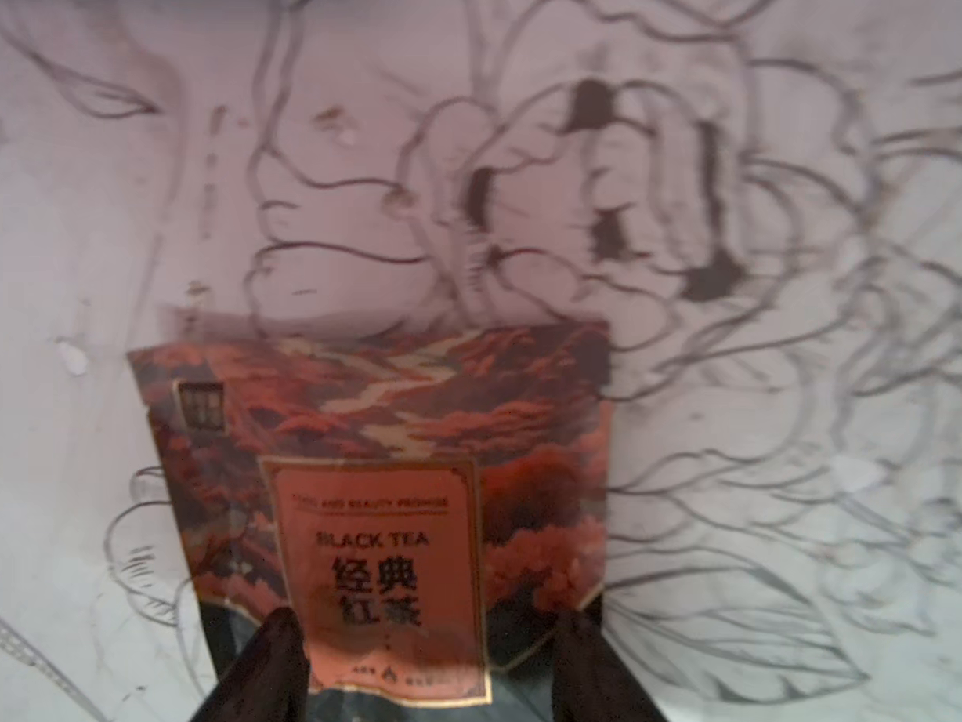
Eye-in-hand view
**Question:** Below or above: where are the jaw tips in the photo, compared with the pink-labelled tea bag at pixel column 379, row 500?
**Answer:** below

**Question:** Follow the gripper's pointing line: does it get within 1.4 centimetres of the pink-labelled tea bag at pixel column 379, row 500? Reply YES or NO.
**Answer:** NO

